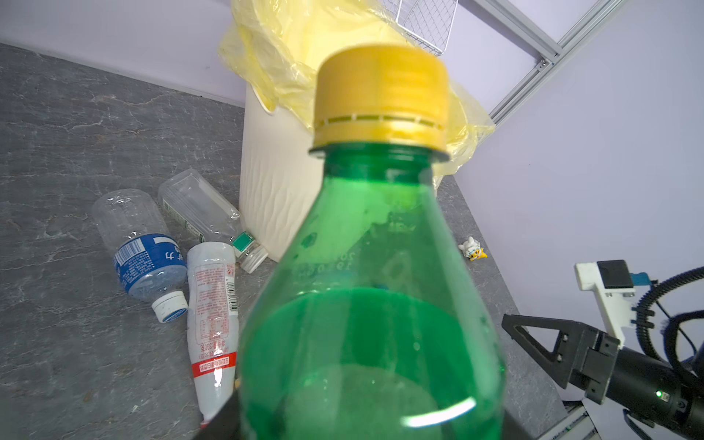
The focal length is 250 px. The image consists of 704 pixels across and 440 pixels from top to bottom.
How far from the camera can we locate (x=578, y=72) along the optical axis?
0.61 metres

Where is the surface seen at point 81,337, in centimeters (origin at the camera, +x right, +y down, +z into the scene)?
(-30.3, 12.5, 27.3)

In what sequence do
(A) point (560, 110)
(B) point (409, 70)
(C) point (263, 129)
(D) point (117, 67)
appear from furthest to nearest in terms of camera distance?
1. (A) point (560, 110)
2. (D) point (117, 67)
3. (C) point (263, 129)
4. (B) point (409, 70)

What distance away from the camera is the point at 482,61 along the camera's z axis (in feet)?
2.08

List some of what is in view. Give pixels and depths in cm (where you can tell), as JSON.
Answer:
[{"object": "blue-labelled bottle", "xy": [145, 251], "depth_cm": 28.5}, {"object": "clear green-banded bottle", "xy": [202, 213]}]

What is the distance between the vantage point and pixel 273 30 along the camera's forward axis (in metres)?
0.20

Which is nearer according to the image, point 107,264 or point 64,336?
point 64,336

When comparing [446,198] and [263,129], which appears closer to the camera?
[263,129]

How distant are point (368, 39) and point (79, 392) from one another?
1.712ft

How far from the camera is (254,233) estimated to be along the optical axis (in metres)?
0.38

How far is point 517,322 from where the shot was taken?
0.997 ft

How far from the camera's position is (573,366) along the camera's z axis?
25.5 cm

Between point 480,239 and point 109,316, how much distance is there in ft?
2.63

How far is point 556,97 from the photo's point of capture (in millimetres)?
650

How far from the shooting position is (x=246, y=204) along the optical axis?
1.187 feet

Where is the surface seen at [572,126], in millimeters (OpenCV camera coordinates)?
(537, -210, 617)

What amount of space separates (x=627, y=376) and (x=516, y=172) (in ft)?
1.87

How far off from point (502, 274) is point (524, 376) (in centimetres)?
24.8
